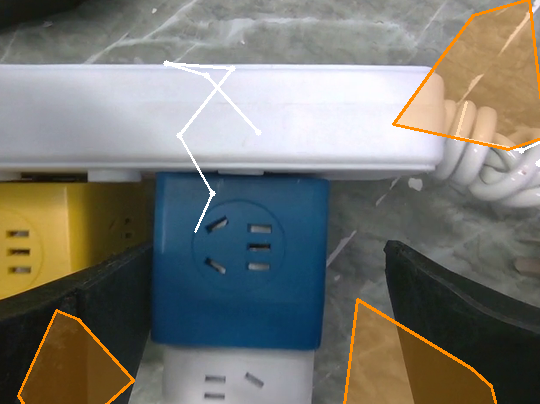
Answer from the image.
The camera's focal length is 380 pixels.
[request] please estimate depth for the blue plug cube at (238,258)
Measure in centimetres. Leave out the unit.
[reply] 12.1
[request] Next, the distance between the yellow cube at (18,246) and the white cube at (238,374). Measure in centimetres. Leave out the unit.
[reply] 8.7
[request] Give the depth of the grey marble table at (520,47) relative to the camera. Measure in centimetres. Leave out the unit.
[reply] 17.3
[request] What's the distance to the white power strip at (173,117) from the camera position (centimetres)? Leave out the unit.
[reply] 11.1
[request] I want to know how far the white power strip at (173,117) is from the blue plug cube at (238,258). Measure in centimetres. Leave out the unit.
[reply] 4.8
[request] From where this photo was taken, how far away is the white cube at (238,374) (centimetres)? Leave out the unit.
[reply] 12.7
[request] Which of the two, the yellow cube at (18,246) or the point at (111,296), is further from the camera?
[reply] yellow cube at (18,246)
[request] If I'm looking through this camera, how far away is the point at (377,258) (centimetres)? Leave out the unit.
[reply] 18.5
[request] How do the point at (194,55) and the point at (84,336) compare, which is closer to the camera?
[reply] point at (84,336)
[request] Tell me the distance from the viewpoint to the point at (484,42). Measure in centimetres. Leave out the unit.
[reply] 17.6
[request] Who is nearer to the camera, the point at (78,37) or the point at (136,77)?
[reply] point at (136,77)
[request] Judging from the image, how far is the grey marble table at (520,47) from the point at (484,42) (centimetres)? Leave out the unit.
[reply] 1.7
